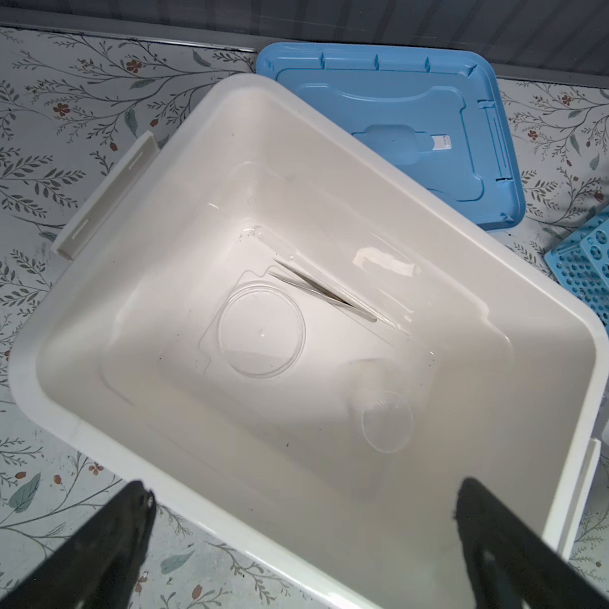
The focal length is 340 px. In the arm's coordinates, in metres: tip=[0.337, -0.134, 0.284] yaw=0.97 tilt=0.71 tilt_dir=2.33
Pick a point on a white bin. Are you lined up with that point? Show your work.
White bin: at (525, 295)
Where the gripper would land if it went straight down: (252, 420)
Error right in the picture ≈ 0.189 m
Error up in the picture ≈ 0.090 m
Picture right, in the arm's axes = (cos(yaw), sin(yaw)) = (cos(0.97), sin(0.97)) = (0.565, 0.825)
Picture up, in the arm's axes = (-sin(yaw), cos(yaw)) = (-0.825, 0.565)
Move = error right × picture right + error up × picture up = 0.189 × (0.565, 0.825) + 0.090 × (-0.825, 0.565) = (0.033, 0.207) m
Goal = tip + move = (0.337, -0.134) + (0.033, 0.207) = (0.370, 0.073) m
Length of the move = √(0.033² + 0.207²) = 0.210 m
Lined up (within 0.02 m)? 0.210 ≥ 0.02, so no
